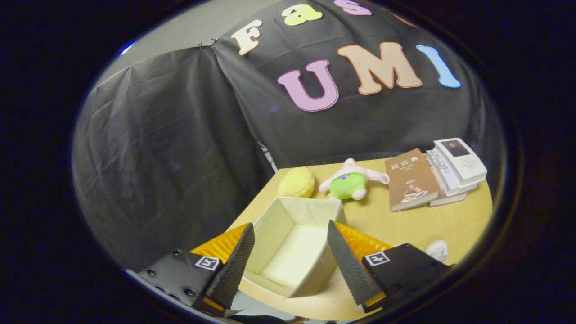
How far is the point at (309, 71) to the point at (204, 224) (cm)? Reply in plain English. Measured in 3D, the distance from the point at (309, 71) to the point at (204, 224) is 110.8 cm.
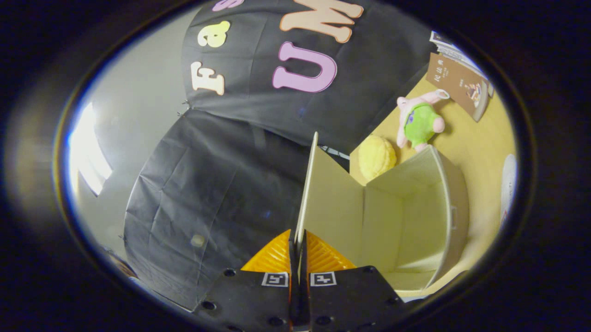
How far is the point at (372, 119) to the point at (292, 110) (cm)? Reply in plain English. Measured in 3D, the distance from the point at (372, 119) to the point at (292, 110) is 46.0 cm.
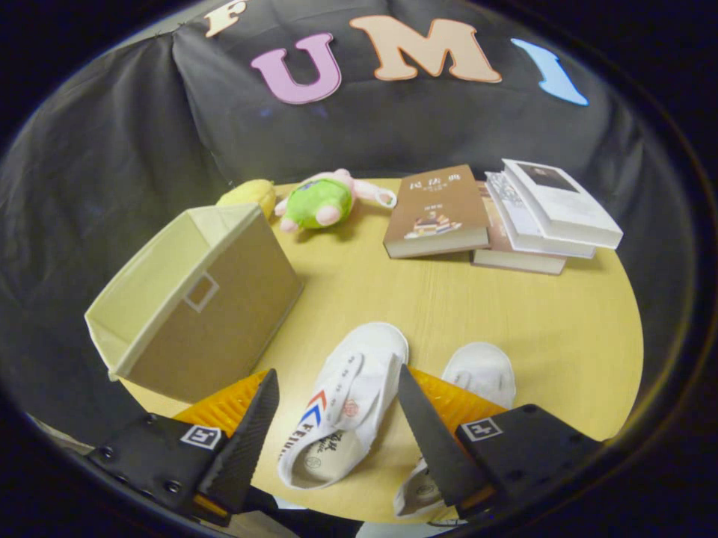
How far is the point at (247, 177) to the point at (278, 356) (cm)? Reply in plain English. Measured in 3D, the distance from the point at (247, 177) to the point at (278, 356) is 87.2 cm.
